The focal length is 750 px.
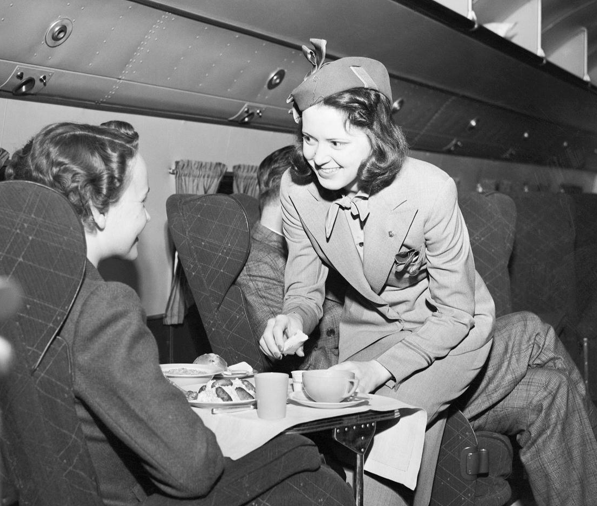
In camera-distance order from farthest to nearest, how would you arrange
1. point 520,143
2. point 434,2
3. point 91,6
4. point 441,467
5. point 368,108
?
point 520,143
point 434,2
point 91,6
point 441,467
point 368,108

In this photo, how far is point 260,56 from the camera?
3.69 m

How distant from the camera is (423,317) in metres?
2.22

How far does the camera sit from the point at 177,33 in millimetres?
3174

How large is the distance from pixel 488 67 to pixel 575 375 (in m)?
2.57

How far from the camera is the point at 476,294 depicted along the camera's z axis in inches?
86.5

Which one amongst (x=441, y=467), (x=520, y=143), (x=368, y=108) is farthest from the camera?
(x=520, y=143)

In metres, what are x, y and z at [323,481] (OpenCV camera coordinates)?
(0.05, 0.48, 1.56)

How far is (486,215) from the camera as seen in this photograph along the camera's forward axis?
10.0 ft

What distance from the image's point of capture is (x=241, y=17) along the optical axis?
3.22 m

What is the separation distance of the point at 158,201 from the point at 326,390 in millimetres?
2539

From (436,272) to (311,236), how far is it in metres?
0.39

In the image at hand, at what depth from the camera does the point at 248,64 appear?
3716 mm

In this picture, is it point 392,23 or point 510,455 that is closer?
point 510,455

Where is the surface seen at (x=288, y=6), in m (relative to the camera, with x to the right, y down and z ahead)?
(-0.04, -1.07, 3.24)

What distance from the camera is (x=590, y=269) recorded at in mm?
3966

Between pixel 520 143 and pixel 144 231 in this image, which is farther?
pixel 520 143

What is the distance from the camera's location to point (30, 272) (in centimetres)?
122

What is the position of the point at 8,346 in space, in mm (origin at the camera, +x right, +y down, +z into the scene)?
(-189, 61, 481)

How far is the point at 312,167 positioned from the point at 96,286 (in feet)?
2.89

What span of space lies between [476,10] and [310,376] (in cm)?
302

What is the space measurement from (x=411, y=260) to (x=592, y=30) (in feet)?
8.09

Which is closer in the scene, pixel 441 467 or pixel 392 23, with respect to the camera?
pixel 441 467
